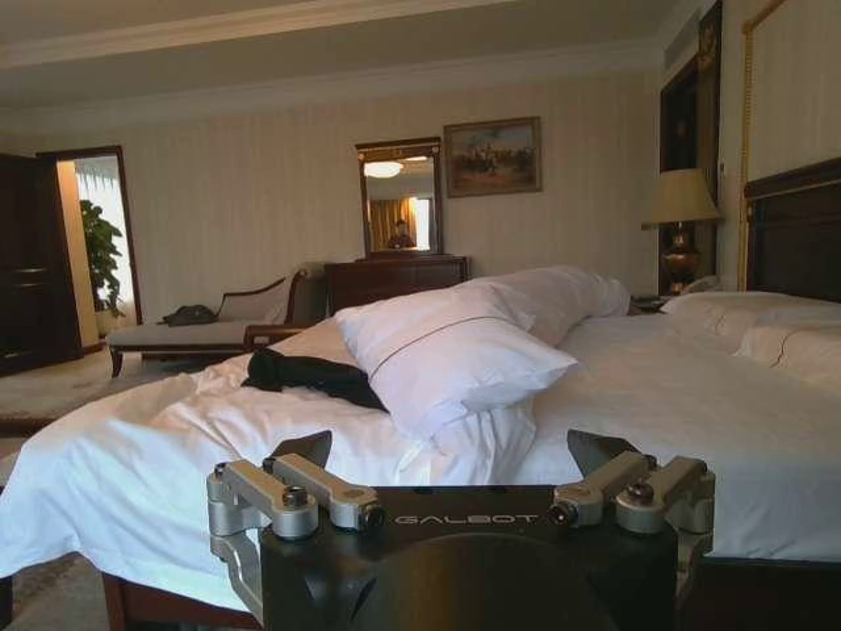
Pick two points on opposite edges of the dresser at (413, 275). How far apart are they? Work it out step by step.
Actual span ≈ 111.9 cm
Edge pixels: (327, 289), (468, 267)
Span in pixels = √((468 − 327)² + (289 − 267)²) = 143 px
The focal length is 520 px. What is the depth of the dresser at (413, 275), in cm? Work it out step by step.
Distance from the camera = focal length × actual span / span in pixels = 520 × 111.9 / 143 = 406.9 cm
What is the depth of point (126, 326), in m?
5.458
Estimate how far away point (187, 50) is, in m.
3.552
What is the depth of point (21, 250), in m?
4.530
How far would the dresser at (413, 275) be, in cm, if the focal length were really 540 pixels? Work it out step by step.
Distance from the camera = focal length × actual span / span in pixels = 540 × 111.9 / 143 = 422.6 cm
